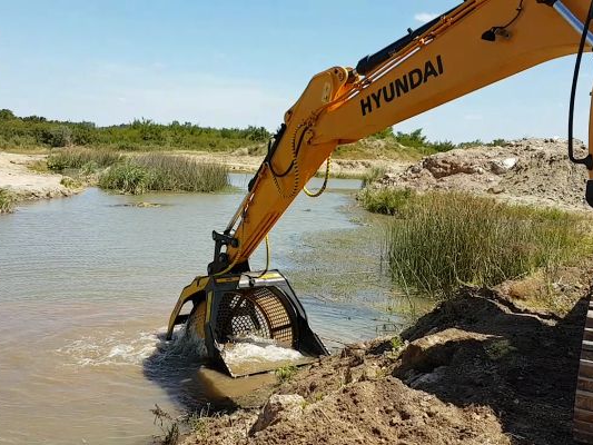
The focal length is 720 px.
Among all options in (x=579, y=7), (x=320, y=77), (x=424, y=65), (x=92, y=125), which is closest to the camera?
(x=579, y=7)

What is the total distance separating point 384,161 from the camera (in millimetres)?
48904

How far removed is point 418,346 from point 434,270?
16.5 feet

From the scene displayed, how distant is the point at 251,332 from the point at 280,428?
3508mm

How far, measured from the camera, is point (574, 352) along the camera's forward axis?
4593 millimetres

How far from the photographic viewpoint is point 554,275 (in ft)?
25.1

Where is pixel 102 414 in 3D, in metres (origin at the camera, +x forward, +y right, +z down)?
(5.77, -1.55, 1.53)

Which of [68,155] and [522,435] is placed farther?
[68,155]

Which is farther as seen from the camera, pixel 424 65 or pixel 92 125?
pixel 92 125

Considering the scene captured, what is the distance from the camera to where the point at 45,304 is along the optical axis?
917 cm

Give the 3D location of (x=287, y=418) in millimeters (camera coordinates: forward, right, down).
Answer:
(3787, -47, 1027)

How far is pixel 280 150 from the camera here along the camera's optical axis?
648 cm

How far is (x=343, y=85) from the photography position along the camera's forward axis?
593 centimetres

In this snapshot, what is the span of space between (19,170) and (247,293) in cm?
2397

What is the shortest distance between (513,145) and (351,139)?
2400 centimetres

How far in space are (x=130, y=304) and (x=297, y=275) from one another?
2926 mm

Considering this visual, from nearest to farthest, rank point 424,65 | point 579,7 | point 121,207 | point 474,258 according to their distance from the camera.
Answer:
point 579,7
point 424,65
point 474,258
point 121,207

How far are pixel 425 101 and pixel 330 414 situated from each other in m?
2.49

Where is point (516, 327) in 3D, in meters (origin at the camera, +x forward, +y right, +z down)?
(5.25, 1.59, 0.76)

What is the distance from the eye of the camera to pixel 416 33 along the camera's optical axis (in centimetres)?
532

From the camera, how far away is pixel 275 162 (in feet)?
21.4

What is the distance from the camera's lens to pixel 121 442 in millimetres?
5252

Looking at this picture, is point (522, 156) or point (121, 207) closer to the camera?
point (121, 207)
